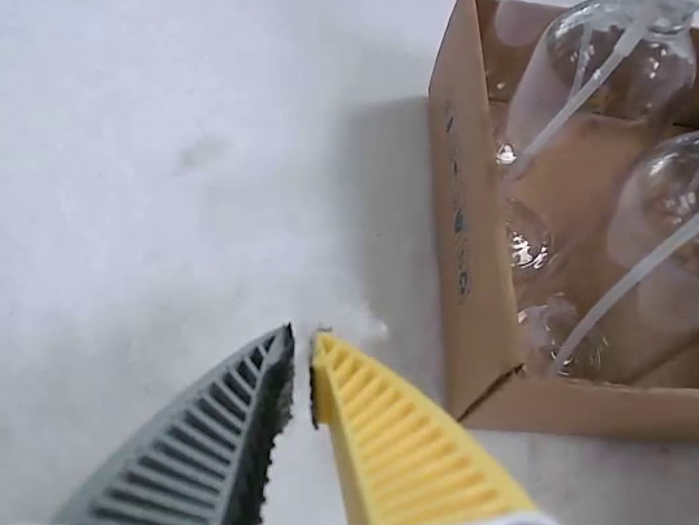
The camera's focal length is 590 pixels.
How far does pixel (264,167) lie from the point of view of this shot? 24.6 centimeters or so.
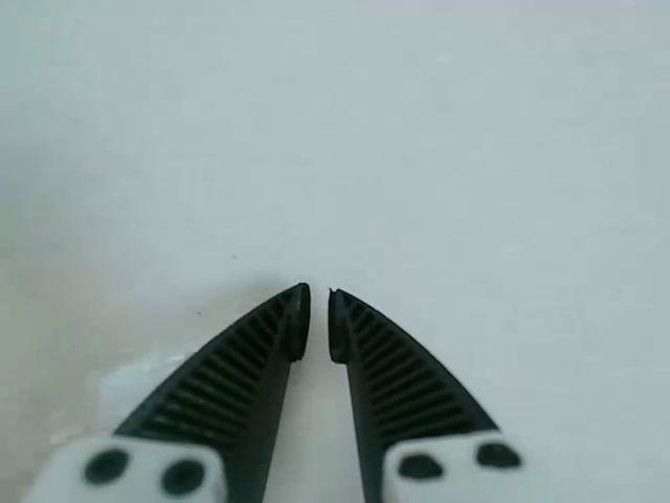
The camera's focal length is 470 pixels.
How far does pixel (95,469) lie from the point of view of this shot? 7.4 centimeters or so.
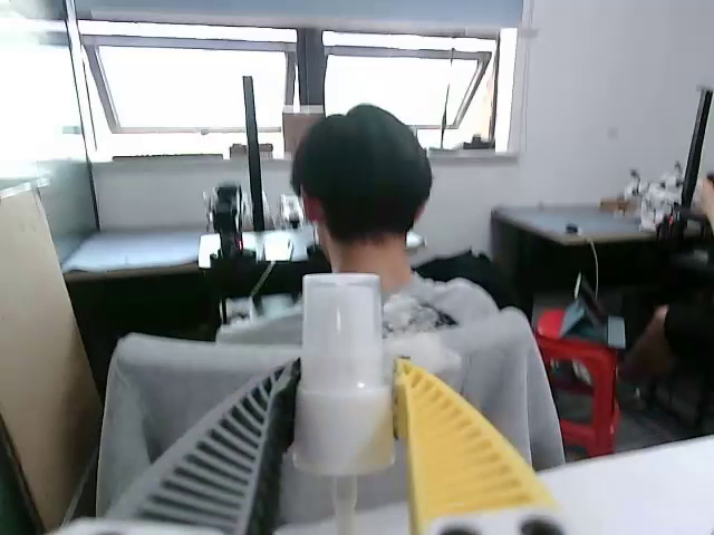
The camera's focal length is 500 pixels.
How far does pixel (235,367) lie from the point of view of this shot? 49.5 centimeters or so.
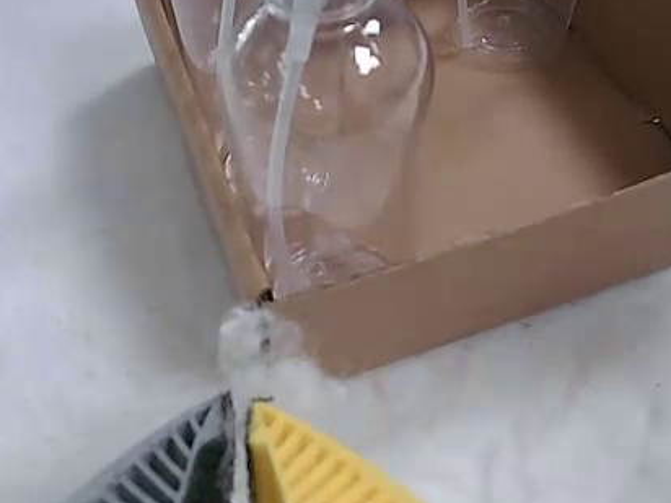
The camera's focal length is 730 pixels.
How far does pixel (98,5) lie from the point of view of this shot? 30.9 centimeters or so.
